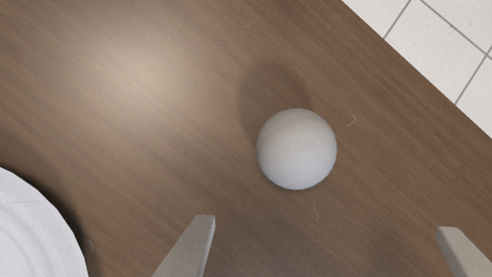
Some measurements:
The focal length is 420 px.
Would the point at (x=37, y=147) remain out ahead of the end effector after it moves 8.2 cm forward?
no
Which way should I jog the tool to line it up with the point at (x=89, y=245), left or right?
The answer is left.
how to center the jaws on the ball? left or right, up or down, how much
Correction is 0.9 cm left and 0.5 cm up.
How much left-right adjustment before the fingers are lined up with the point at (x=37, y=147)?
13.4 cm left, more or less.
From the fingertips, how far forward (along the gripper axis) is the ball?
5.2 cm more.
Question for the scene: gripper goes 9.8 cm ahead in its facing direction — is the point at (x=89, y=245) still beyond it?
no
